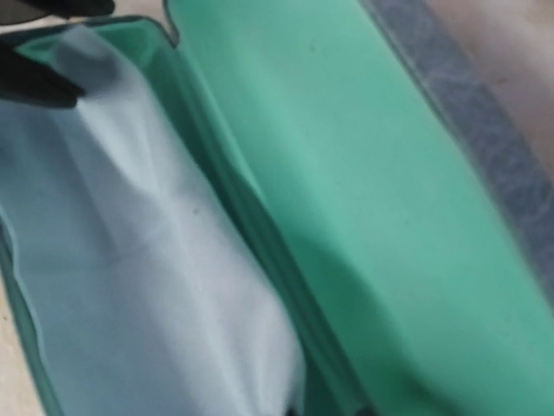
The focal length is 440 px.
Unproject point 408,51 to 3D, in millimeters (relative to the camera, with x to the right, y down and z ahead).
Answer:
(21, -25, 66)

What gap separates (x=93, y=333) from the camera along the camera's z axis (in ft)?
0.332

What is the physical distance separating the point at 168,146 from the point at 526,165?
85 millimetres

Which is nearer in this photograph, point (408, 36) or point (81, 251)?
point (408, 36)

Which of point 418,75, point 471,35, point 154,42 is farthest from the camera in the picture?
point 154,42

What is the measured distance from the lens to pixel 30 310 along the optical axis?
0.315ft

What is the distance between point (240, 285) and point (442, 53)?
65 mm

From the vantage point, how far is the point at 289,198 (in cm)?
11.7

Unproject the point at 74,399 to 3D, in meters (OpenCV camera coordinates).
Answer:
(-0.045, 0.043, 0.090)

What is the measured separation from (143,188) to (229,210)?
2.4 centimetres

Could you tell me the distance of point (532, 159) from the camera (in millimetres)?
61

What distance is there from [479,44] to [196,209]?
0.092 metres

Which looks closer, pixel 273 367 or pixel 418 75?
pixel 418 75

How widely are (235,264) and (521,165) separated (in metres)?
0.065

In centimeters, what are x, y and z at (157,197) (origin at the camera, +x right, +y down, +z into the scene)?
(-3.0, -0.3, 11.3)

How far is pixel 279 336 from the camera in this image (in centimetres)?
9.4

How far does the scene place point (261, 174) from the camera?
11.9 centimetres

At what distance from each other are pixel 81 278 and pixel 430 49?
9.5 cm

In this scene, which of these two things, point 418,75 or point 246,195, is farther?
point 246,195

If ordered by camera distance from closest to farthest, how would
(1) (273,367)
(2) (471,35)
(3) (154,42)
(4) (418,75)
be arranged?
(4) (418,75) → (1) (273,367) → (2) (471,35) → (3) (154,42)

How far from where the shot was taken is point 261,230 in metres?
0.117

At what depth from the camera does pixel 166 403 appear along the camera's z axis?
0.328ft

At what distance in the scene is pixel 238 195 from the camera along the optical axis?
12.0 cm
